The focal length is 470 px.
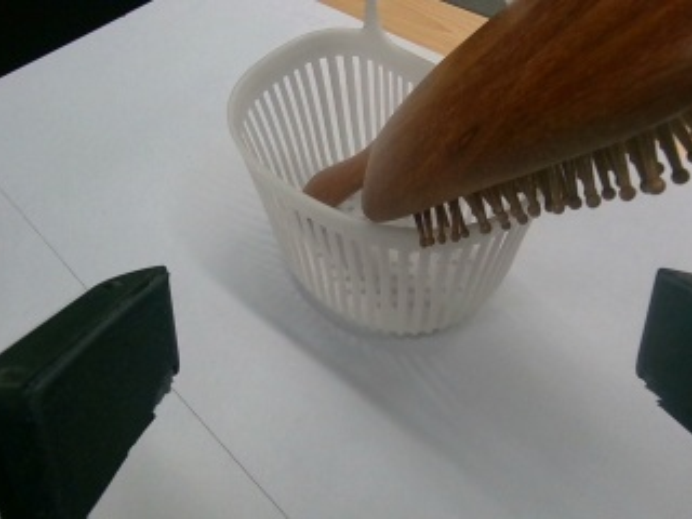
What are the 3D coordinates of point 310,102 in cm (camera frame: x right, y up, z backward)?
(-1.8, 8.1, -24.3)

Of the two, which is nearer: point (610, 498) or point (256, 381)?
point (610, 498)

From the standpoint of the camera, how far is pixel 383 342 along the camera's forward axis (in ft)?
0.766

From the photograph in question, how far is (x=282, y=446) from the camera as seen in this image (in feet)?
0.688

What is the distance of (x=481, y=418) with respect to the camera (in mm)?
208

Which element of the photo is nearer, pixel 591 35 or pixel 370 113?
pixel 591 35

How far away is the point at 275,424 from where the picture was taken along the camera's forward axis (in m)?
0.215

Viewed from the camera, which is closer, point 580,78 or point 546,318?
point 580,78

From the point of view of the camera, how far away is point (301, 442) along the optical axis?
0.689 ft

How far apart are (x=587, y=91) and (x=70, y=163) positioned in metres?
0.347

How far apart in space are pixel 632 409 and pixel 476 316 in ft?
0.259

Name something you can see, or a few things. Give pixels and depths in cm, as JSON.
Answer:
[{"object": "white slotted basket", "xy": [392, 282], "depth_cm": 19.0}, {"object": "wooden hairbrush", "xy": [565, 98], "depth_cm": 8.0}]

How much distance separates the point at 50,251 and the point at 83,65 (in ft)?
0.652

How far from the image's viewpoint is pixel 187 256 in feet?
0.906

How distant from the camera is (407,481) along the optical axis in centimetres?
19.6

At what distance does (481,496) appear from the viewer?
7.48 inches

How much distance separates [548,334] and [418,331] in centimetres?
6.5

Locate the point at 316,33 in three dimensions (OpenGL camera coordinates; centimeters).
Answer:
(-1.4, 10.9, -22.7)
